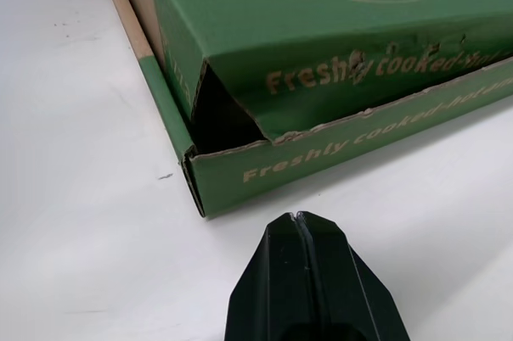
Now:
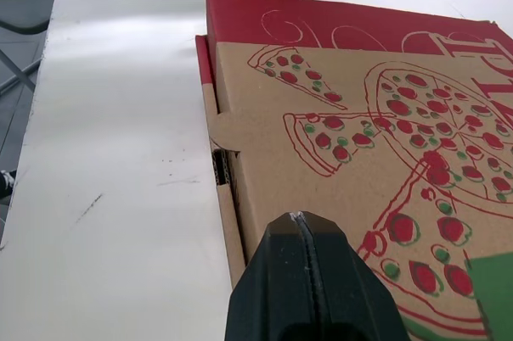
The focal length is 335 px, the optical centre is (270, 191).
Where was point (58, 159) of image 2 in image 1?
out of view
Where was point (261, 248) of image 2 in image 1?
on the gripper
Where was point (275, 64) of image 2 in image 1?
out of view
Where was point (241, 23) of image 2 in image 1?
out of view
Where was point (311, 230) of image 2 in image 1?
on the gripper
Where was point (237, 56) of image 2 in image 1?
out of view
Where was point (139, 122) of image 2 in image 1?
out of view
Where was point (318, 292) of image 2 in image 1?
on the gripper
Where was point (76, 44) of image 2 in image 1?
out of view
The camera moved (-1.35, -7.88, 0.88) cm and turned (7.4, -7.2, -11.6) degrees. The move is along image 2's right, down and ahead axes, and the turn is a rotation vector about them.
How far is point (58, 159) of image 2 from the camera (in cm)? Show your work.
Match in image 1: out of view, so can't triangulate
Depth by eye ≈ 18.8 cm
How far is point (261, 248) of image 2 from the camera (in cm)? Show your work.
Match in image 1: it moves with the camera, so can't triangulate
Depth by eye ≈ 7.2 cm
